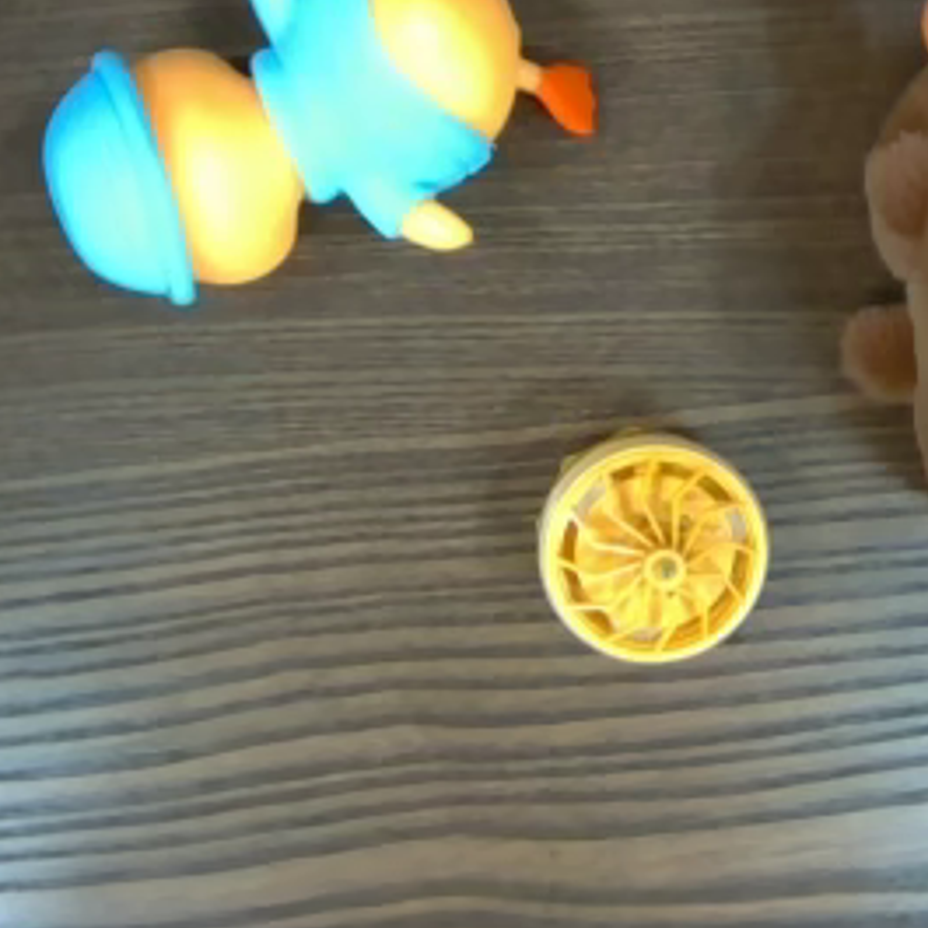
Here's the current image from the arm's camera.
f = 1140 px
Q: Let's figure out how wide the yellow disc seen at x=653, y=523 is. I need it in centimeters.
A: 5.0 cm
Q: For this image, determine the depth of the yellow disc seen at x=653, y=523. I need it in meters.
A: 0.251 m
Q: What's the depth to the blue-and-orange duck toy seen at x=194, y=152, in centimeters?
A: 22.6 cm
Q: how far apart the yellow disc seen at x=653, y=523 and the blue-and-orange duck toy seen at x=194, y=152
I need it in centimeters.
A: 12.5 cm
